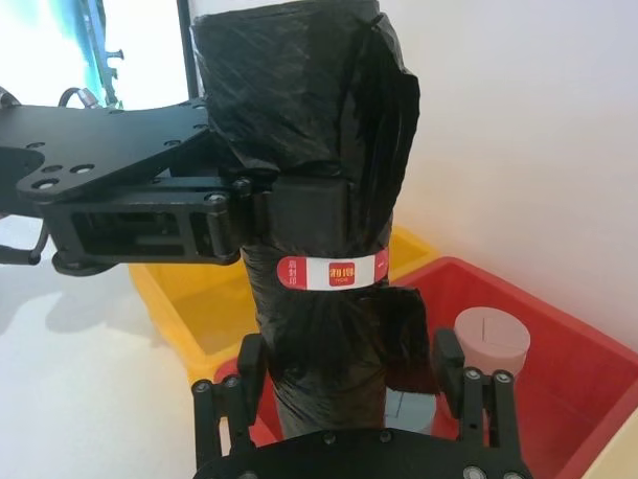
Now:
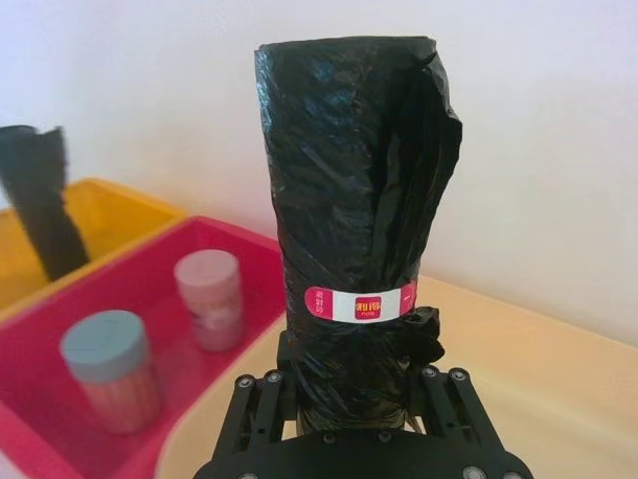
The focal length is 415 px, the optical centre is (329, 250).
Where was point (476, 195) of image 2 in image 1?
out of view
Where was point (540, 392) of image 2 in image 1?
out of view
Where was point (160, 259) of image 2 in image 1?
hidden
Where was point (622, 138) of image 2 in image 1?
out of view
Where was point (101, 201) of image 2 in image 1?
hidden
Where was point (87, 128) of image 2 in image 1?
hidden
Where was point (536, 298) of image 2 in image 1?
out of view
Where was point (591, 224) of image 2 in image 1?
out of view
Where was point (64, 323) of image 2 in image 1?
hidden
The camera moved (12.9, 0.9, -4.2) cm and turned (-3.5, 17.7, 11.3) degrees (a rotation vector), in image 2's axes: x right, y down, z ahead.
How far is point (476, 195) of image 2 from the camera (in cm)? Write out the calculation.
In image 1: out of view, so can't triangulate
Depth by eye: about 32.7 cm
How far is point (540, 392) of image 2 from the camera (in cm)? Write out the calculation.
In image 1: out of view, so can't triangulate
Depth by eye: about 33.4 cm
